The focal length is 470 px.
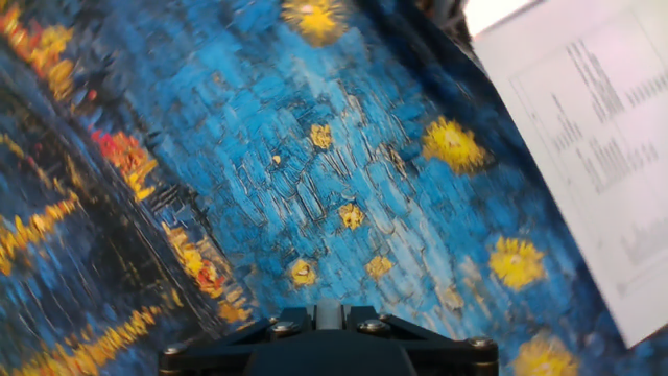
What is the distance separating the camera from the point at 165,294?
18.40 inches

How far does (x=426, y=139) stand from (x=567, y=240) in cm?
15.7

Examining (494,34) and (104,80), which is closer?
(494,34)

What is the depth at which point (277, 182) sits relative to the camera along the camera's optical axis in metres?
0.455

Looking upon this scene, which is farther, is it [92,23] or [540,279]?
[92,23]

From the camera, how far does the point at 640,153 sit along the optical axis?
422mm

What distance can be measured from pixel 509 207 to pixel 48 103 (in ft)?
1.514

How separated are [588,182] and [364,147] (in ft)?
0.656

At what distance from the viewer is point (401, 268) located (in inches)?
17.54

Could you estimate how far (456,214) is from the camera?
44.0cm

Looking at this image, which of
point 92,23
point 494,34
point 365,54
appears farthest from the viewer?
point 92,23

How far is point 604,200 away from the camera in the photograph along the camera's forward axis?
0.419 metres

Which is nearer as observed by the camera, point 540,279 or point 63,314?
point 540,279

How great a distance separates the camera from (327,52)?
0.446 metres

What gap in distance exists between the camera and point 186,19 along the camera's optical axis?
1.506ft

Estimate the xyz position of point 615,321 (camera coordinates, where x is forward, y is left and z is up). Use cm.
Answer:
(43.0, -25.2, -12.5)

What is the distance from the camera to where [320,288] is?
454 millimetres

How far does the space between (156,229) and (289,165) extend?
0.484ft

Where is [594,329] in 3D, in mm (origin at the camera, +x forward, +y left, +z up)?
(432, -234, -133)

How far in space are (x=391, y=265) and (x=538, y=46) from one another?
0.236 meters

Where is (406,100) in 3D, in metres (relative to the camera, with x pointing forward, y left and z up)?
(0.437, -0.064, 0.077)

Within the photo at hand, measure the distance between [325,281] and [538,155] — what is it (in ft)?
0.738

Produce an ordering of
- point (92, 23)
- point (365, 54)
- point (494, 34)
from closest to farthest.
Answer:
1. point (494, 34)
2. point (365, 54)
3. point (92, 23)
